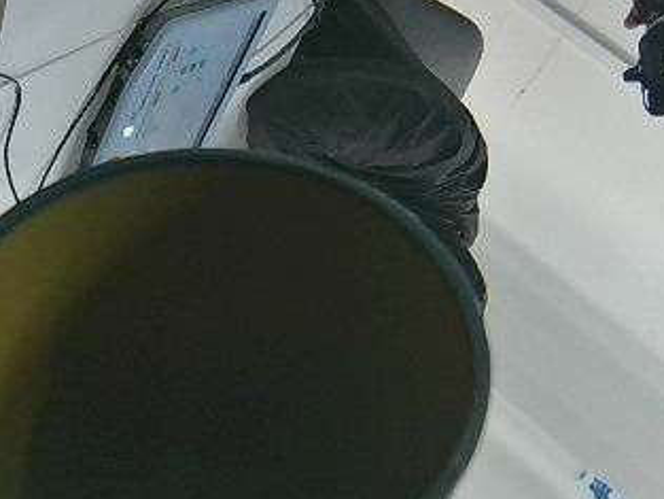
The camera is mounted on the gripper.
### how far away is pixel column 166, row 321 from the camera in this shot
Roughly 6.6 inches.

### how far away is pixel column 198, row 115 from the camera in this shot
Roughly 44.2 inches.

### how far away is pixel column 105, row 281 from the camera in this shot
Roughly 6.2 inches.

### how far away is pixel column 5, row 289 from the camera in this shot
Roughly 5.6 inches.

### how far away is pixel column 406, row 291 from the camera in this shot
Roughly 5.9 inches.

